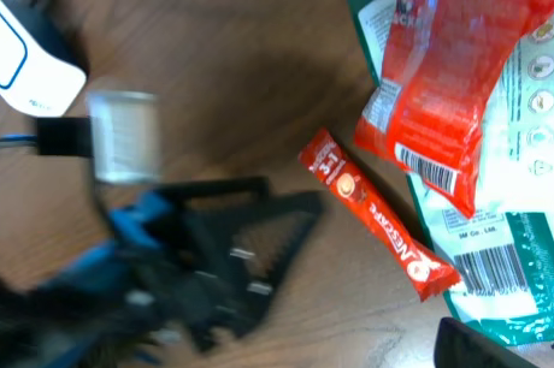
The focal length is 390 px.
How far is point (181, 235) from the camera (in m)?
0.207
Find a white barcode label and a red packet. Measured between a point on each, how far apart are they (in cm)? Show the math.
White barcode label: at (489, 266), depth ~ 25.5 cm
Red packet: at (432, 276), depth ~ 27.0 cm
Gap across the image ~ 3.2 cm
Depth gap = 27.0 - 25.5 = 1.5 cm
Distance = sqrt(gap across the image**2 + depth gap**2) = sqrt(3.2**2 + 1.5**2) = 3.5 cm
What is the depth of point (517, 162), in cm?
22.0
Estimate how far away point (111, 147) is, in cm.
18.4
